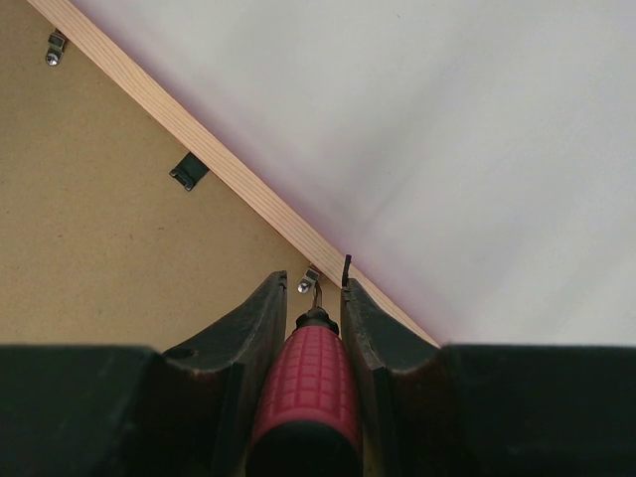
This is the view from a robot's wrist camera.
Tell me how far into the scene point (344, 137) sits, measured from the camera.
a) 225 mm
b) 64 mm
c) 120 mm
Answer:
a
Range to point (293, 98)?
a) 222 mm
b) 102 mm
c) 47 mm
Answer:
a
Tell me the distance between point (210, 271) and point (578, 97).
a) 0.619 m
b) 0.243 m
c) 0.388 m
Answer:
b
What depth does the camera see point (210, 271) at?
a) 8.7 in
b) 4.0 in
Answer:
a
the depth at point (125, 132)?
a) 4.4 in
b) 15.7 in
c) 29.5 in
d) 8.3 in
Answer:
d
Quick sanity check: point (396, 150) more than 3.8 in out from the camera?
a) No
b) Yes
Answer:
b
